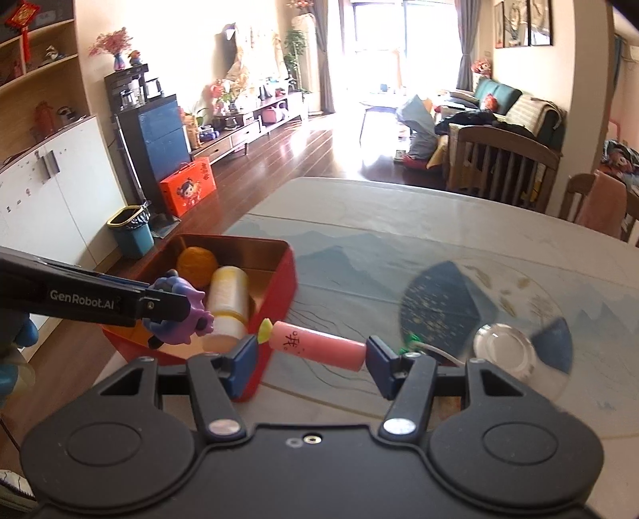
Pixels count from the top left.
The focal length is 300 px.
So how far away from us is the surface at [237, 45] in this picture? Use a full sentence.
Along the camera's viewing axis, the surface at [237, 45] is 252.4 centimetres out.
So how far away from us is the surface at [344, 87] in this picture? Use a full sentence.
Along the camera's viewing axis, the surface at [344, 87] is 411.4 centimetres out.
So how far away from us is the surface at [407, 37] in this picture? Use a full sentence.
Along the camera's viewing axis, the surface at [407, 37] is 327.7 centimetres out.
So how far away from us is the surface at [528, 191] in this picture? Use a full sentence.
Along the camera's viewing axis, the surface at [528, 191] is 95.1 centimetres out.
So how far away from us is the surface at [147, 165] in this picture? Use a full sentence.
Along the camera's viewing axis, the surface at [147, 165] is 178.8 centimetres out.
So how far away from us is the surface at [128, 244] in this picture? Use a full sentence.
Along the camera's viewing axis, the surface at [128, 244] is 165.3 centimetres out.
